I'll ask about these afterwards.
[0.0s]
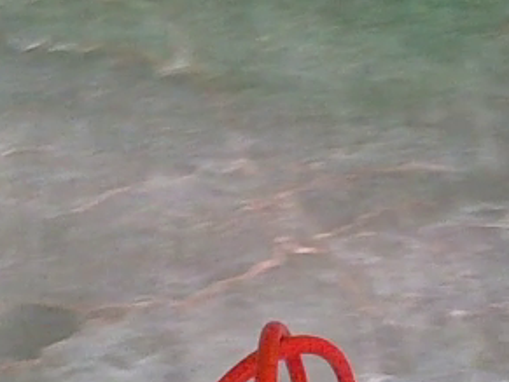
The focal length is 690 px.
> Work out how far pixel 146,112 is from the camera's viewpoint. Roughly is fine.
22 cm.
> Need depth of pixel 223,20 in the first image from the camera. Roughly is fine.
23 cm.
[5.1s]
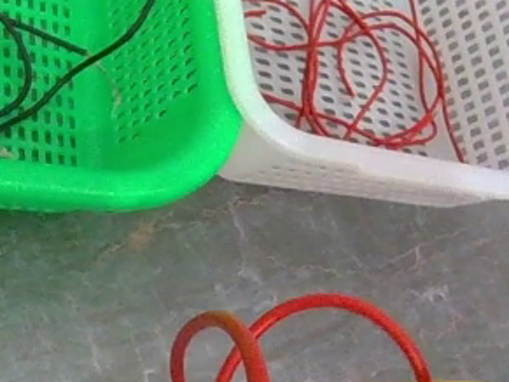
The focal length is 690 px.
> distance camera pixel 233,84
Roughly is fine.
30 cm.
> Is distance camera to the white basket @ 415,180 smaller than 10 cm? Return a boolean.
False
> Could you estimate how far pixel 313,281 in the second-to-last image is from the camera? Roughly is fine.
22 cm.
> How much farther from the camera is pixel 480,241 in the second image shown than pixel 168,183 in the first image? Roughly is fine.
28 cm.
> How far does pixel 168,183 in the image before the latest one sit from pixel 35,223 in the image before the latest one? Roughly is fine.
4 cm.
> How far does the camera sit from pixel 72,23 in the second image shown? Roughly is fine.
39 cm.
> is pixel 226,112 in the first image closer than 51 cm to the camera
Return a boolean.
True
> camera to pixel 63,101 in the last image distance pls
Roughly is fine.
37 cm.
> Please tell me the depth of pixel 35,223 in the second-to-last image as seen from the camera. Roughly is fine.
20 cm.
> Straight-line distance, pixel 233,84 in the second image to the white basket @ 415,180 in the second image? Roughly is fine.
10 cm.
